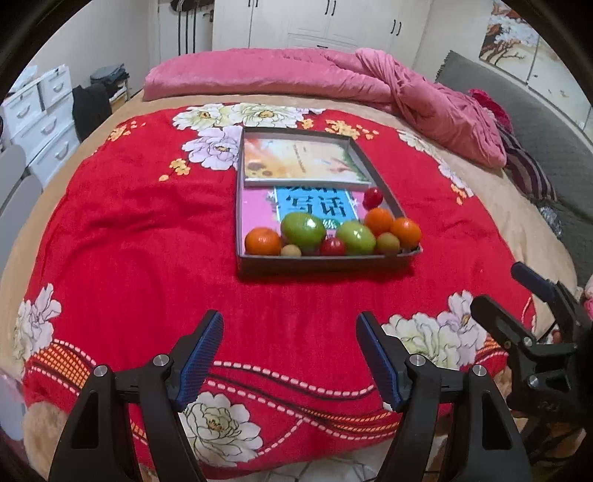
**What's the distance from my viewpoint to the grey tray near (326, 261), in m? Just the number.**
0.232

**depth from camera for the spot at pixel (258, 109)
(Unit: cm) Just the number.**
48.1

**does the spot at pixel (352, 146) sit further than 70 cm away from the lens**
No

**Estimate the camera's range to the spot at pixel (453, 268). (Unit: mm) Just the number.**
283

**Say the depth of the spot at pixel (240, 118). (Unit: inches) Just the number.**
17.5

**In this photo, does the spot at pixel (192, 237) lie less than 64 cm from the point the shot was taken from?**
Yes

